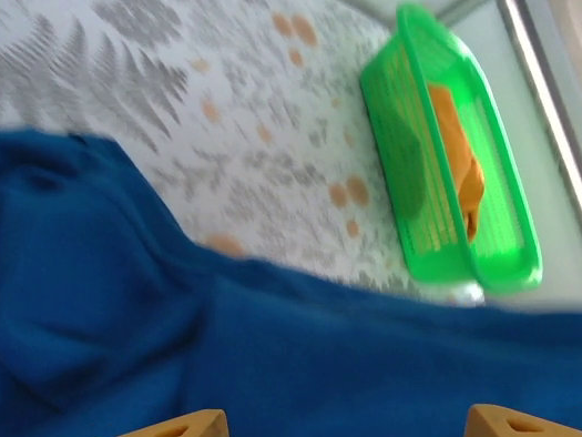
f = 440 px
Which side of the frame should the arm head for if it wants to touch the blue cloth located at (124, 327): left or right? left
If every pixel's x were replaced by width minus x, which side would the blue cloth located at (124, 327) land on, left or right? right
